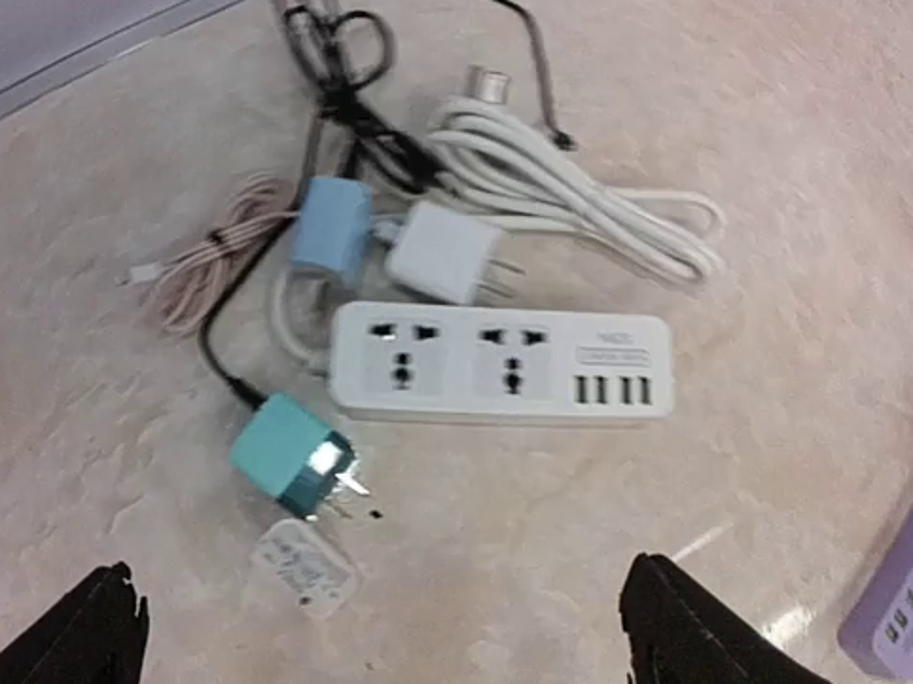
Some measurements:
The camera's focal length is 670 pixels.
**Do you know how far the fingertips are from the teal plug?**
19.3 cm

